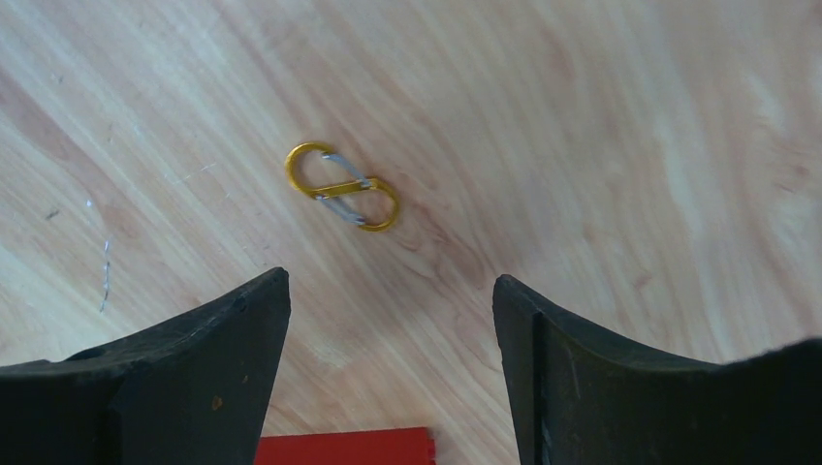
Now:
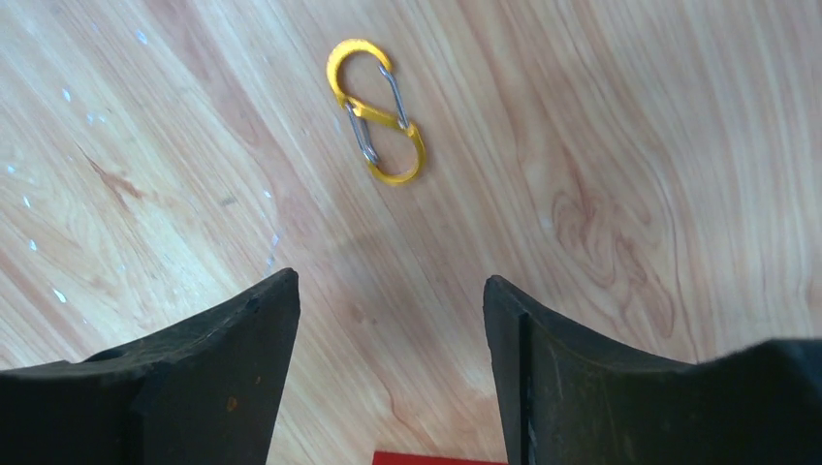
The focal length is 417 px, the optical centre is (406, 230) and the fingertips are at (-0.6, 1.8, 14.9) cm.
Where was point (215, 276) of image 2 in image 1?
[58, 288]
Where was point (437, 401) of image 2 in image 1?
[297, 380]
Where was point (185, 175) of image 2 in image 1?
[3, 195]
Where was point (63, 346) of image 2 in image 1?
out of view
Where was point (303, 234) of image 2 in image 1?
[132, 237]
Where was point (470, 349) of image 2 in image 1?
[312, 325]
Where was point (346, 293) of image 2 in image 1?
[187, 289]
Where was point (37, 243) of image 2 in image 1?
out of view
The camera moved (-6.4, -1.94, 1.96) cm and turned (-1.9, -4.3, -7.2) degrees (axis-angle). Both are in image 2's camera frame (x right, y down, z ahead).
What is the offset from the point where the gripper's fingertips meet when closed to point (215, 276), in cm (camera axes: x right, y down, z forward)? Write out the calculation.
Same point in image 1: (58, 288)
Lens distortion: small
Corrected for the turn = (58, 288) rotated by (1.9, 4.3, 7.2) degrees = (105, 232)
Parallax in x = 105 - 215 = -110 px
Pixels from centre = 105 - 406 = -301 px
Depth = (focal length · move right - pixels from centre · move ahead) / parallax = (417 · (-6.4) - (-301) · 1.96) / (-110) = (-2668.8 - (-589.96)) / (-110) = -2078.84 / (-110) = 18.9 cm
Right of the camera = (x - centre x) · depth / focal length = (215 - 406) · 18.9 / 417 = -8.7 cm
Down from the camera = (y - centre y) · depth / focal length = (276 - 230) · 18.9 / 417 = 2.1 cm
Offset = (right, down, depth) - fingertips = (-8.7, 2.1, 18.9) - (-0.6, 1.8, 14.9) = (-8.1, 0.3, 4.0) cm
Between the fingers? no
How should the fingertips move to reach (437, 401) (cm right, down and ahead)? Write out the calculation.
Same point in image 1: (297, 380)
Lens distortion: small
Corrected for the turn = (297, 380) rotated by (1.9, 4.3, 7.2) degrees = (314, 350)
Parallax in x = 314 - 437 = -123 px
Pixels from centre = 314 - 406 = -92 px
Depth = (focal length · move right - pixels from centre · move ahead) / parallax = (417 · (-6.4) - (-92) · 1.96) / (-123) = (-2668.8 - (-180.32)) / (-123) = -2488.48 / (-123) = 20.2 cm
Right of the camera = (x - centre x) · depth / focal length = (437 - 406) · 20.2 / 417 = 1.5 cm
Down from the camera = (y - centre y) · depth / focal length = (401 - 230) · 20.2 / 417 = 8.3 cm
Offset = (right, down, depth) - fingertips = (1.5, 8.3, 20.2) - (-0.6, 1.8, 14.9) = (2.1, 6.5, 5.3) cm
Between the fingers? no
